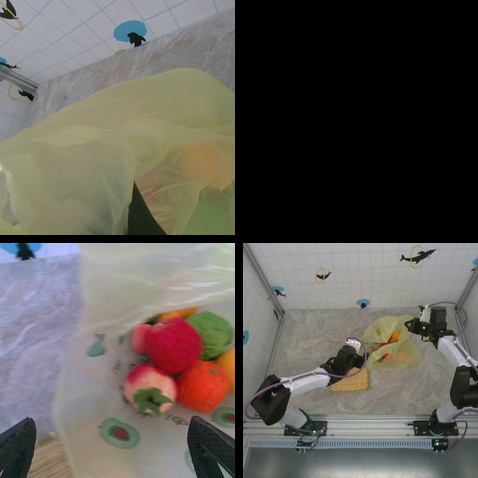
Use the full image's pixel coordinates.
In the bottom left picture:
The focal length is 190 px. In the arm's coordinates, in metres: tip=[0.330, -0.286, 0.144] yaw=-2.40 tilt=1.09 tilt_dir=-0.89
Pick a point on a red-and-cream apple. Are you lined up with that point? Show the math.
Red-and-cream apple: pixel (150, 389)
Spot straight below the gripper: (98, 462)
Offset right in the image ≈ 0.054 m
Offset up in the image ≈ 0.069 m
Image right, in the arm's axes = (cos(yaw), sin(yaw)) = (cos(-2.40), sin(-2.40)) = (-0.737, -0.675)
Image up, in the arm's axes = (-sin(yaw), cos(yaw)) = (0.675, -0.737)
Move = offset right · image right + offset up · image up = 0.054 · (-0.737, -0.675) + 0.069 · (0.675, -0.737) = (0.007, -0.087) m
Goal = tip + move = (0.330, -0.286) + (0.007, -0.087) = (0.337, -0.373) m
Length of the move = √(0.007² + (-0.087)²) = 0.087 m
Lined up (within 0.02 m)? 0.087 ≥ 0.02, so no
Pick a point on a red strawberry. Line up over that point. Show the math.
Red strawberry: pixel (174, 343)
Spot straight below the gripper: (98, 462)
Offset right in the image ≈ 0.078 m
Offset up in the image ≈ 0.113 m
Image right, in the arm's axes = (cos(yaw), sin(yaw)) = (cos(-2.40), sin(-2.40)) = (-0.737, -0.675)
Image up, in the arm's axes = (-sin(yaw), cos(yaw)) = (0.675, -0.737)
Move = offset right · image right + offset up · image up = 0.078 · (-0.737, -0.675) + 0.113 · (0.675, -0.737) = (0.019, -0.136) m
Goal = tip + move = (0.330, -0.286) + (0.019, -0.136) = (0.349, -0.422) m
Length of the move = √(0.019² + (-0.136)²) = 0.137 m
Lined up before the move (within 0.02 m)? 0.137 ≥ 0.02, so no
